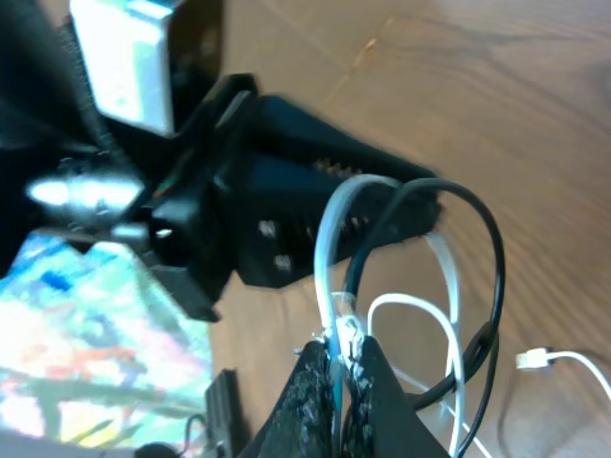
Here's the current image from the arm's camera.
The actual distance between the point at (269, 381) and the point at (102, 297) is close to 0.57m.
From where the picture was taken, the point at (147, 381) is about 1.18m away.
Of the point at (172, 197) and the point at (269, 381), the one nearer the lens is the point at (172, 197).
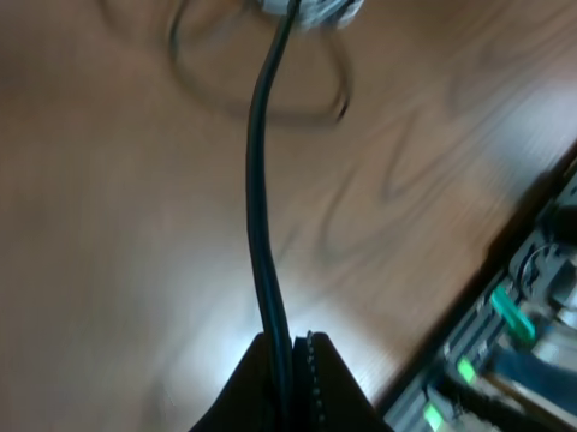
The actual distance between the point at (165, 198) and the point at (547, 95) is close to 0.52m.
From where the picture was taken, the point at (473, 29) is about 0.48m away.
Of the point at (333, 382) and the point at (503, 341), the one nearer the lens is the point at (333, 382).
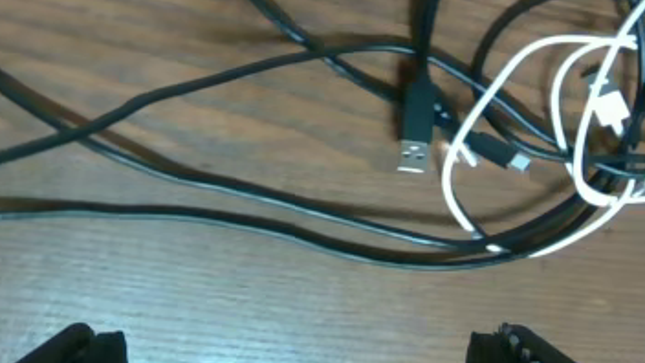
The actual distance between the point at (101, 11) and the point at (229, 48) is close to 0.06m.
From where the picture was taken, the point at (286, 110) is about 0.27m away.
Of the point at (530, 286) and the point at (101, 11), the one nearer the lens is the point at (101, 11).
